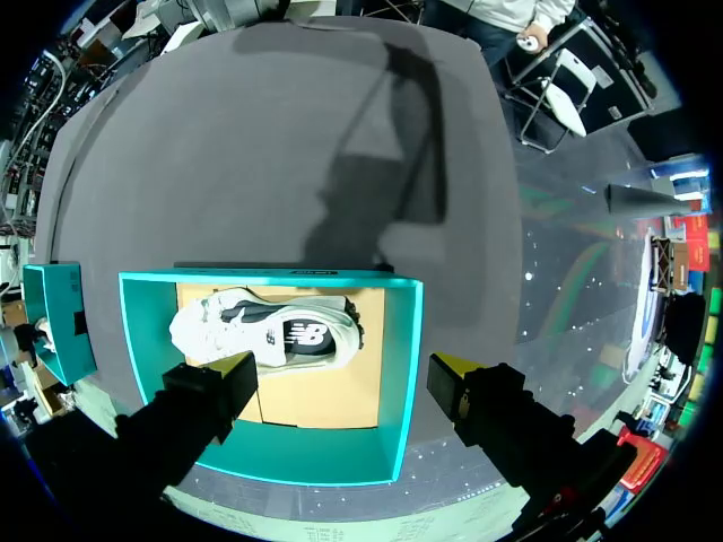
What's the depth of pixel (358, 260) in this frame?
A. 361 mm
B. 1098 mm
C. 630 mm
A
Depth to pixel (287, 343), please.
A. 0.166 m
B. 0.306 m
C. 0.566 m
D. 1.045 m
B
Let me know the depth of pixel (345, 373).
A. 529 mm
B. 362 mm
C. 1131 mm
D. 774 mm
B
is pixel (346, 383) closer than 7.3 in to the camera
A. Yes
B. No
B
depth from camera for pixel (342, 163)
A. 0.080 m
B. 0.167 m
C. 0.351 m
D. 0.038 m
C
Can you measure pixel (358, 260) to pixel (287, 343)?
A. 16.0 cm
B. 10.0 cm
A
